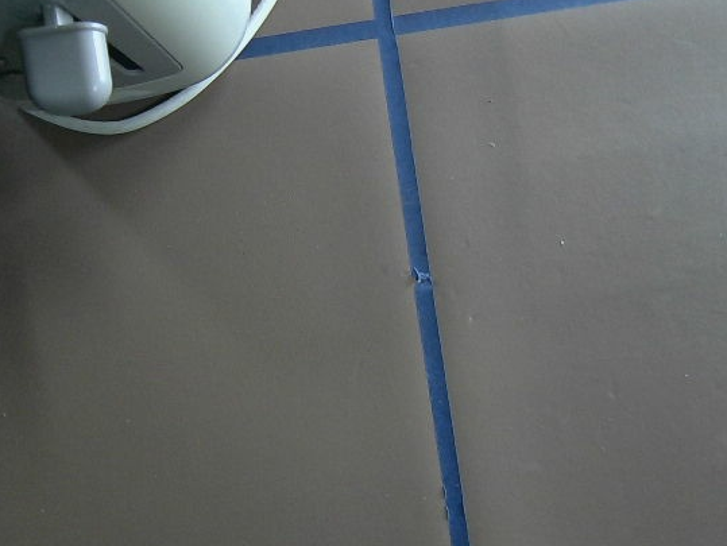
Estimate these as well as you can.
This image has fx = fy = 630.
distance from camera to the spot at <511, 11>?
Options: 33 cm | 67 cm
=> 33 cm
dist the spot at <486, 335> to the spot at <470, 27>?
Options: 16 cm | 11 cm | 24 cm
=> 16 cm
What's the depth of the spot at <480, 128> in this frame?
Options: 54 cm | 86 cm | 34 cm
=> 34 cm
